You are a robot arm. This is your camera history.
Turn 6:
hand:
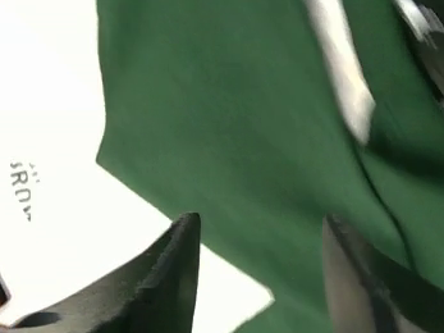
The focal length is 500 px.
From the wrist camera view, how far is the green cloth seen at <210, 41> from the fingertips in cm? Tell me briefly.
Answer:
Around 14.1 centimeters to the green cloth seen at <210, 41>.
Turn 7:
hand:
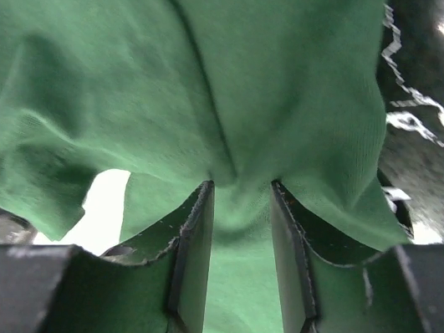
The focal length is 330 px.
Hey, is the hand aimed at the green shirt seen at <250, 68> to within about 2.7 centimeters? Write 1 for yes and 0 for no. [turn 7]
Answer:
0
